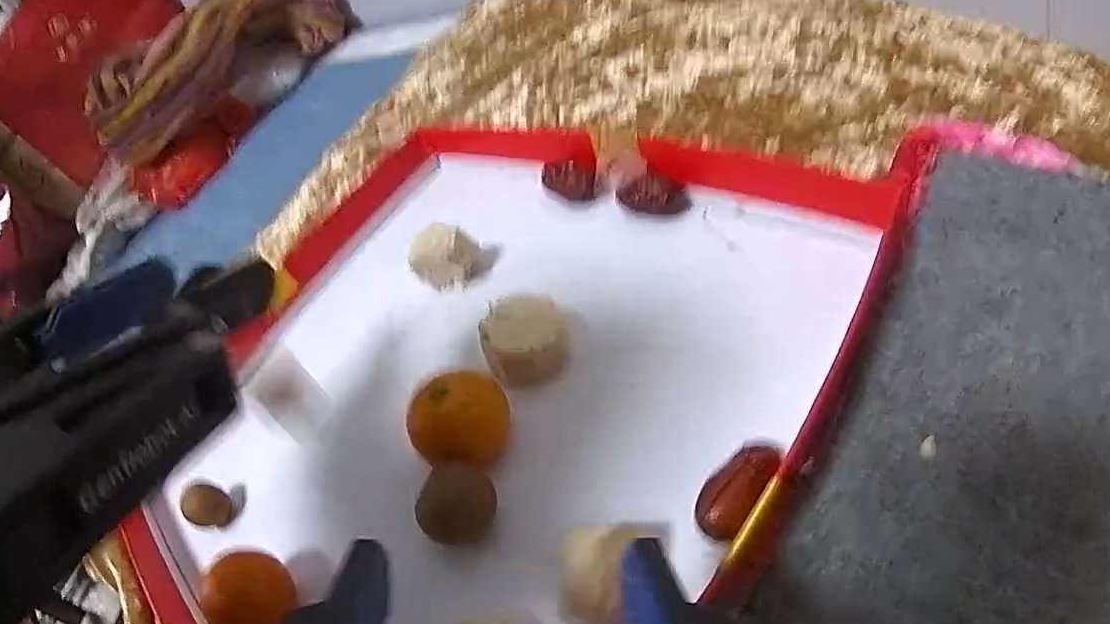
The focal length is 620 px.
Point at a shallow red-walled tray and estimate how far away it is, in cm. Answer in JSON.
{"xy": [722, 326], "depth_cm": 19.6}
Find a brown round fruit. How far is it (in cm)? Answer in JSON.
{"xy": [456, 507], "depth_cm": 17.6}
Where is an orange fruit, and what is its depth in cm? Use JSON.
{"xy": [456, 416], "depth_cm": 18.6}
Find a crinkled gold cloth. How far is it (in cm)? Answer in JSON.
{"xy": [822, 78], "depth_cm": 23.6}
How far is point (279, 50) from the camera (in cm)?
59.7
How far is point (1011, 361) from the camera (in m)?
0.139
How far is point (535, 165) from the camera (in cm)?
28.7
